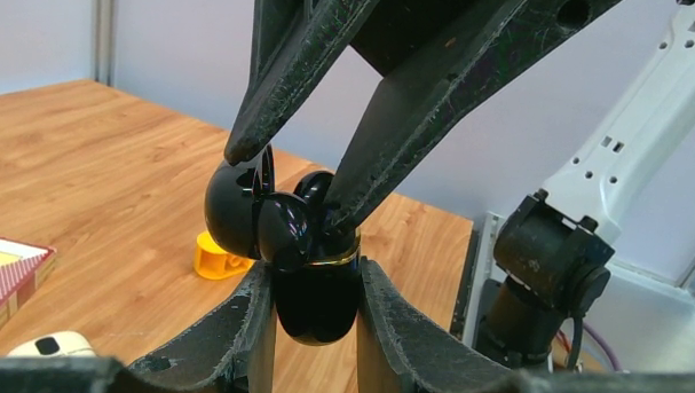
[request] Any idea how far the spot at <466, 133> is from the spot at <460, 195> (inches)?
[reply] approximately 3.8 in
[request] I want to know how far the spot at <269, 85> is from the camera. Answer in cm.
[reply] approximately 11.7 cm
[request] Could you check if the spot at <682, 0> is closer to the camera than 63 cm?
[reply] yes
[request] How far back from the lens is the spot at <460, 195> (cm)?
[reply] approximately 77.3 cm
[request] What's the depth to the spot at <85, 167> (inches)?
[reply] approximately 23.1 in
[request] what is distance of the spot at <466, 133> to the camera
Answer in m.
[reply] approximately 0.738 m
